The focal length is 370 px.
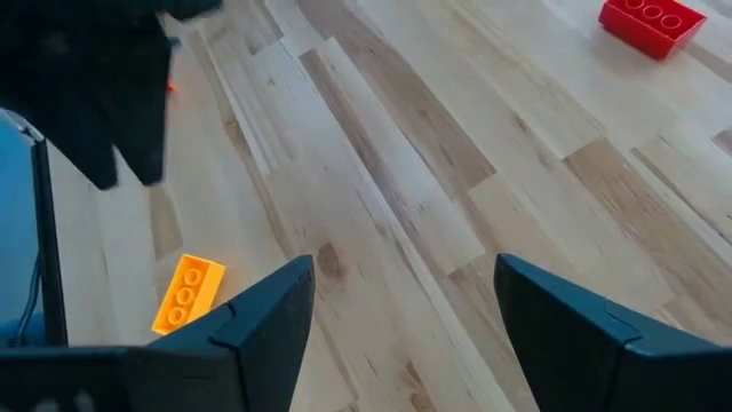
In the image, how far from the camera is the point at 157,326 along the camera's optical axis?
0.29 metres

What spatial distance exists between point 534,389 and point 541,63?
308mm

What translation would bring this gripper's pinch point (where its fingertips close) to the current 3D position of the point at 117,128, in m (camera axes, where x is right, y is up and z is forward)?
(-0.147, 0.061, 0.086)

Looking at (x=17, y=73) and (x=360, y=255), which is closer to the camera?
(x=17, y=73)

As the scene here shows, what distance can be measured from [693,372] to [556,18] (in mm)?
366

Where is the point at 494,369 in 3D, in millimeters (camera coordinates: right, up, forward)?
(81, -107, 245)

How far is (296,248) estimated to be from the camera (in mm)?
311

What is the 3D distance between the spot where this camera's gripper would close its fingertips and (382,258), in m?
0.18

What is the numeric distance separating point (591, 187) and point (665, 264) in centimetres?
6.9

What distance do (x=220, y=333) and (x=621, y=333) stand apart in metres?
0.07

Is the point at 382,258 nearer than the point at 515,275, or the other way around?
the point at 515,275

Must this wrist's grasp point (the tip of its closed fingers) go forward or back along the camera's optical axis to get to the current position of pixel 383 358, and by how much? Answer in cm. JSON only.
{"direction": "forward", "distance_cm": 15.4}

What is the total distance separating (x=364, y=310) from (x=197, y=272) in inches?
5.62

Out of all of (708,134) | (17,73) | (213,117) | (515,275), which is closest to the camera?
(515,275)

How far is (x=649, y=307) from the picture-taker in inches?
9.33

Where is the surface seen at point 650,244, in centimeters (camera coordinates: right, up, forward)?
(18.9, -2.5, 25.0)

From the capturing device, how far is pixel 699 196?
25.3cm

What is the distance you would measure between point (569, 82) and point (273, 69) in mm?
287

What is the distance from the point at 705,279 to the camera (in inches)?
9.26

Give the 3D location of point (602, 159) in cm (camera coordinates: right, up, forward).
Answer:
(17.3, 3.7, 27.8)

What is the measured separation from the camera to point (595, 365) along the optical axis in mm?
64

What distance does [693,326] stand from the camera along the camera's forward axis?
0.748 feet

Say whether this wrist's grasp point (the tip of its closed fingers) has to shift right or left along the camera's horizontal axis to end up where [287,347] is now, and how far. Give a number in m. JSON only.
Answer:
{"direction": "left", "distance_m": 0.030}

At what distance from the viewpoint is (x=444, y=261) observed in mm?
278

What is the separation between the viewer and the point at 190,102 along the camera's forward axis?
16.09 inches

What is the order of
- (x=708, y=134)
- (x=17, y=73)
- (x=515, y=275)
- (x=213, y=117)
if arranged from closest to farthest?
(x=515, y=275)
(x=17, y=73)
(x=708, y=134)
(x=213, y=117)
